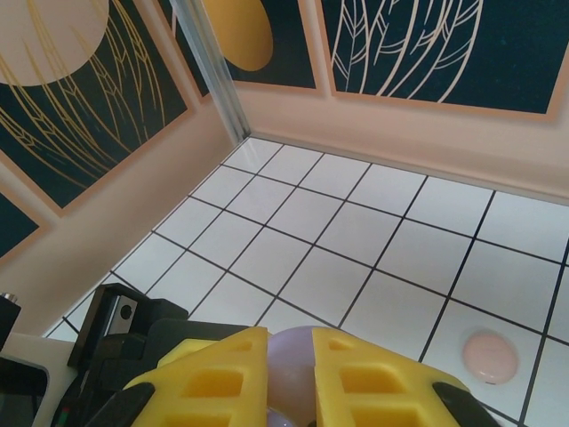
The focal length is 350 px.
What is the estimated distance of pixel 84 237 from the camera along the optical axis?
628 millimetres

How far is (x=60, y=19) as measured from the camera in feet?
1.697

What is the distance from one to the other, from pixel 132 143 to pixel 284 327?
1.465ft

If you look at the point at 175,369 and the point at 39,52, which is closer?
the point at 175,369

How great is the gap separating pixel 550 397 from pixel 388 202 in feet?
1.014

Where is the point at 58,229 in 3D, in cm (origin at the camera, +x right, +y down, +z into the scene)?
(-38.4, 2.0, 59.2)

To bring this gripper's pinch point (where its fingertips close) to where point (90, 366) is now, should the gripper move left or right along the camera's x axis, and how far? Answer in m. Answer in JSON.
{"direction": "left", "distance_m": 0.073}

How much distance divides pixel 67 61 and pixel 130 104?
0.116 meters

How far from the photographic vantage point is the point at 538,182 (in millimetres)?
502

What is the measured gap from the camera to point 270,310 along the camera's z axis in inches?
19.00

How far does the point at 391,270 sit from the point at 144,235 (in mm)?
451

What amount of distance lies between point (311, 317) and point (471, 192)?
1.005ft

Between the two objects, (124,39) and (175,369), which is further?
(124,39)

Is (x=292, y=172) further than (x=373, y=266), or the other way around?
(x=292, y=172)

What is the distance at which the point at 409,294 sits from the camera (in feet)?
1.460

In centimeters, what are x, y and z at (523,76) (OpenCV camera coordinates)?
(29.2, -17.2, 42.4)

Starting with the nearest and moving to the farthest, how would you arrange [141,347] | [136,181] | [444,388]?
[444,388] → [141,347] → [136,181]

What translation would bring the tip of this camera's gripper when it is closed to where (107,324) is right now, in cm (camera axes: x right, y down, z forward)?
(-7.2, 0.8, 4.5)

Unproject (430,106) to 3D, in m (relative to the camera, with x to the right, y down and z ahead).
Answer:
(0.220, -0.166, 0.524)

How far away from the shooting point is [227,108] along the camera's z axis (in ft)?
2.590

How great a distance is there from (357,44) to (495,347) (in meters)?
0.442

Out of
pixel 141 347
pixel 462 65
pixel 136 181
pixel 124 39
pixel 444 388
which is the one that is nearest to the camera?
pixel 444 388

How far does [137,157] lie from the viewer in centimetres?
67.1

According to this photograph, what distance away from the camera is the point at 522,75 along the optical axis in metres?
0.424

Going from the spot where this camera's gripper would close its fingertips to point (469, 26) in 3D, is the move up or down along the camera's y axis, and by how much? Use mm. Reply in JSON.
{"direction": "up", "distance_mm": 265}

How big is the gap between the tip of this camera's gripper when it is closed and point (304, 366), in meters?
0.006

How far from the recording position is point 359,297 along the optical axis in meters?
0.460
